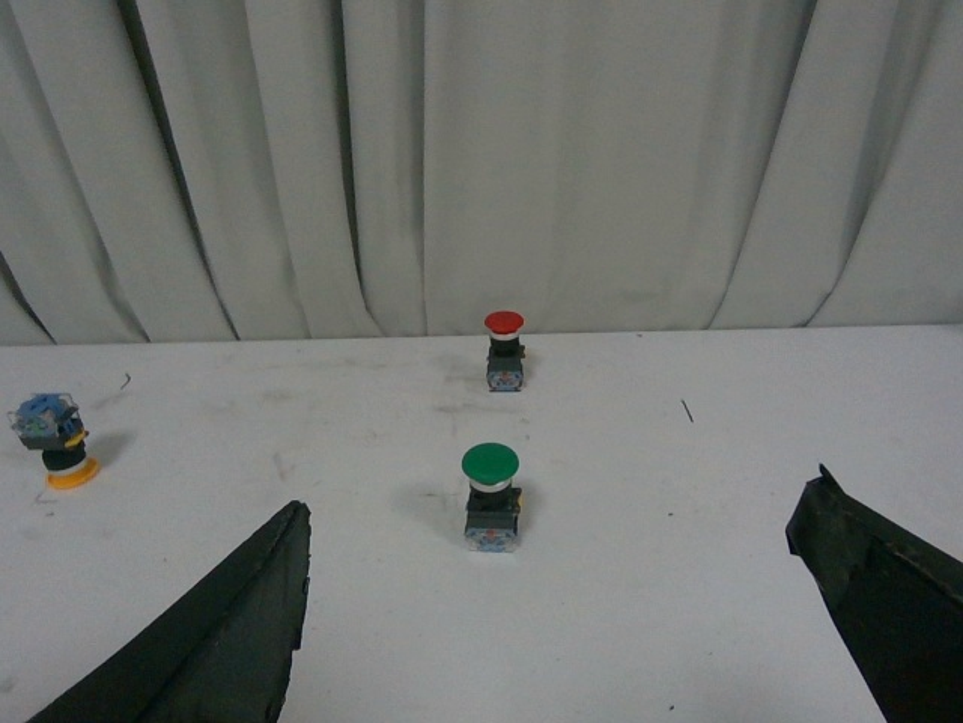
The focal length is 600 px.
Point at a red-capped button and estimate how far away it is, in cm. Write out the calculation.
Location: (503, 323)
Edges: (485, 322), (522, 322)
Span in the image = 522 − 485 = 37 px
Physical span ≈ 3.6 cm
Depth = focal length × physical span ÷ span in the image = 600 × 3.6 ÷ 37 = 58.4 cm
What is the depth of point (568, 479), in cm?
49.2
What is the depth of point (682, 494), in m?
0.473
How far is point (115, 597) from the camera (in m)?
0.406
